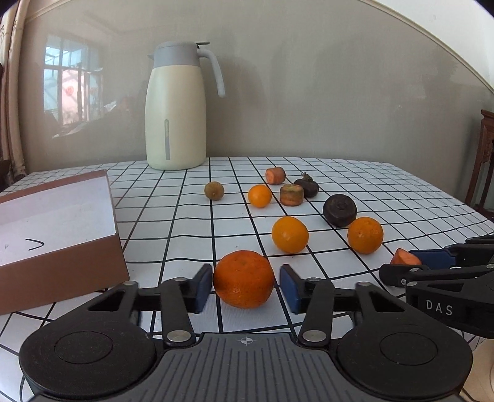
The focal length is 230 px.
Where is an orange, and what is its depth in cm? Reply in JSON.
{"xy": [242, 277], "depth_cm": 13.8}
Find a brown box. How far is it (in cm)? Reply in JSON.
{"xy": [60, 270], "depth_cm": 12.9}
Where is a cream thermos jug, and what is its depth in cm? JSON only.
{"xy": [175, 98], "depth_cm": 38.9}
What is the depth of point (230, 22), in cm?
43.5
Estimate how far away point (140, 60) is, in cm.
44.4
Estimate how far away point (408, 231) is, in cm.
26.2
